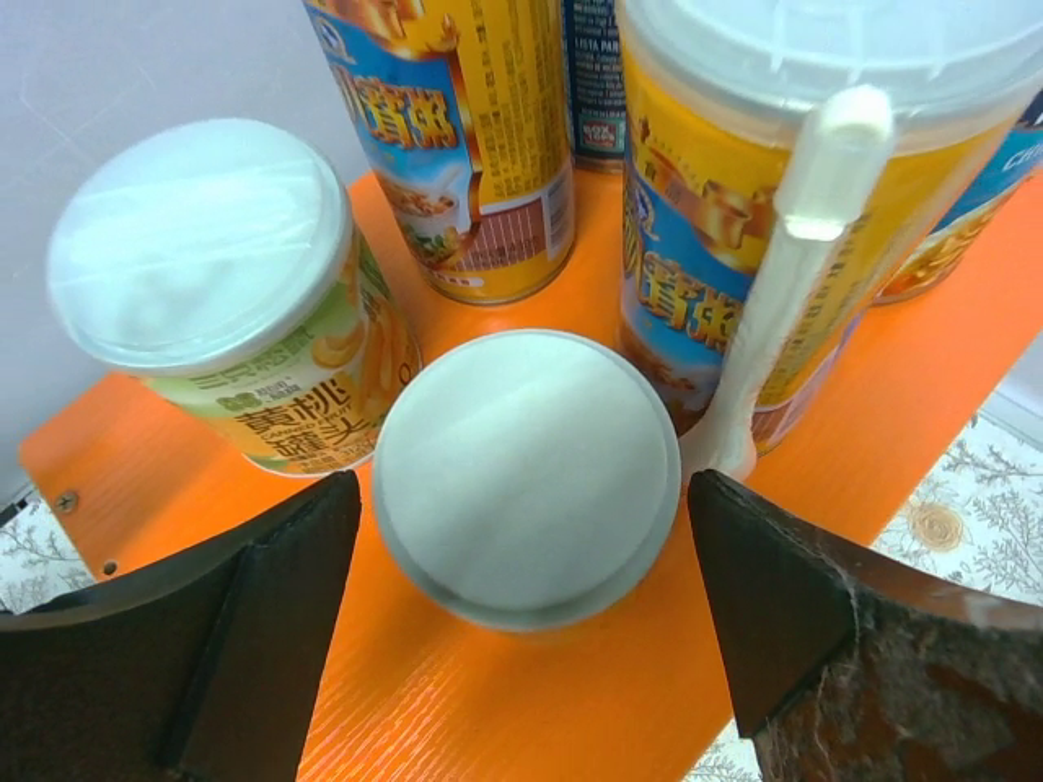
Does the round pale lid at pixel [527, 463] measure under 0.16m across? Answer: yes
Going by the image alone, is the round pale lid at pixel [527, 463] on the right or the left of the round translucent lid at pixel [193, 251]? Answer: right
Check this for me: is the round translucent lid at pixel [193, 251] narrower than 0.038m? Answer: no
which way does the round pale lid at pixel [527, 463] move in the image to get to the round translucent lid at pixel [193, 251], up or down? Answer: up
